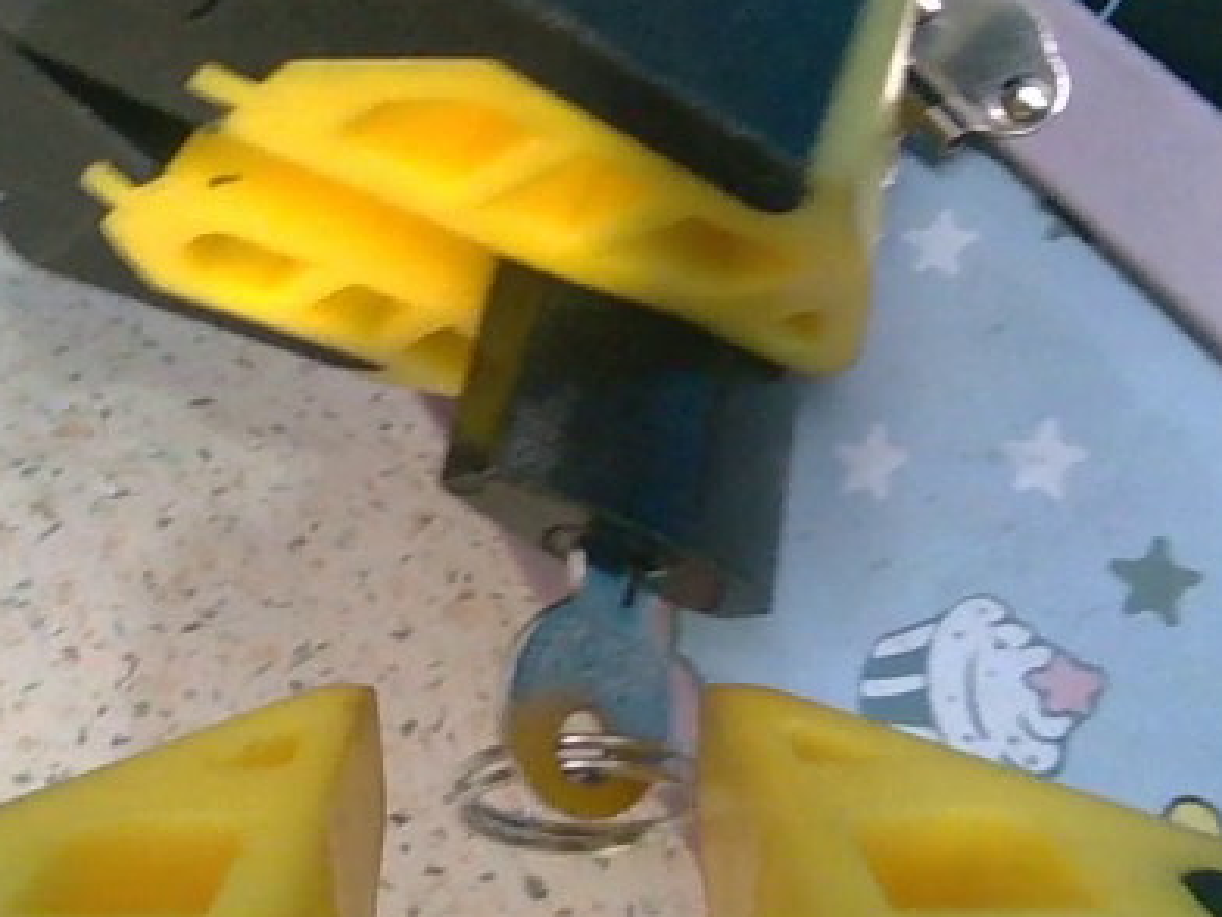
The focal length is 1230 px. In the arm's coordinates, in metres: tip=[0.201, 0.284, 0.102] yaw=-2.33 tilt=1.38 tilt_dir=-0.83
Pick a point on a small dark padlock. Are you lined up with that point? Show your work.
Small dark padlock: at (618, 425)
Where the gripper would land if lowered straight down: (540, 749)
Gap right in the picture ≈ -0.001 m
Gap up in the picture ≈ 0.017 m
Picture right, in the arm's axes = (cos(yaw), sin(yaw)) = (cos(-2.33), sin(-2.33)) = (-0.688, -0.725)
Picture up, in the arm's axes = (-sin(yaw), cos(yaw)) = (0.725, -0.688)
Move = gap right × picture right + gap up × picture up = -0.001 × (-0.688, -0.725) + 0.017 × (0.725, -0.688) = (0.013, -0.011) m
New position = tip + move = (0.201, 0.284) + (0.013, -0.011) = (0.214, 0.273) m
Distance to move = √(0.013² + (-0.011)²) = 0.017 m
Lined up (within 0.02 m)? 0.017 < 0.02, so yes
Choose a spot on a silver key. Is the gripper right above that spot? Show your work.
Silver key: at (596, 665)
Where the gripper would land if lowered straight down: (540, 749)
Gap right in the picture ≈ 0.003 m
Gap up in the picture ≈ 0.006 m
Picture right, in the arm's axes = (cos(yaw), sin(yaw)) = (cos(-2.33), sin(-2.33)) = (-0.688, -0.725)
Picture up, in the arm's axes = (-sin(yaw), cos(yaw)) = (0.725, -0.688)
Move = gap right × picture right + gap up × picture up = 0.003 × (-0.688, -0.725) + 0.006 × (0.725, -0.688) = (0.002, -0.006) m
New position = tip + move = (0.201, 0.284) + (0.002, -0.006) = (0.203, 0.278) m
Distance to move = √(0.002² + (-0.006)²) = 0.006 m
Lined up (within 0.02 m)? 0.006 < 0.02, so yes
